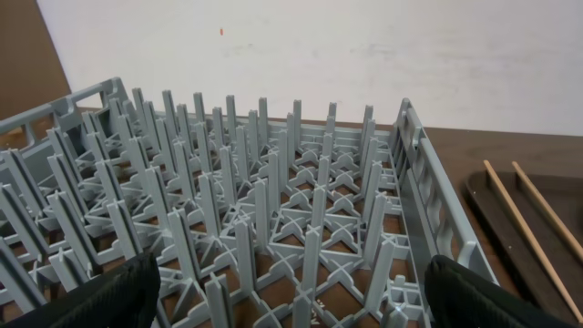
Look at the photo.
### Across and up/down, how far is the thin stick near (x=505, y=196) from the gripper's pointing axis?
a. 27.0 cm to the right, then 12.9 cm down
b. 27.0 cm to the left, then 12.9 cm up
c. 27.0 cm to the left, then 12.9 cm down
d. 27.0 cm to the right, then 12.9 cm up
a

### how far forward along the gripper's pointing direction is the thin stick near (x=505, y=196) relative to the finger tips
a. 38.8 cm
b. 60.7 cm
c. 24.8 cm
c

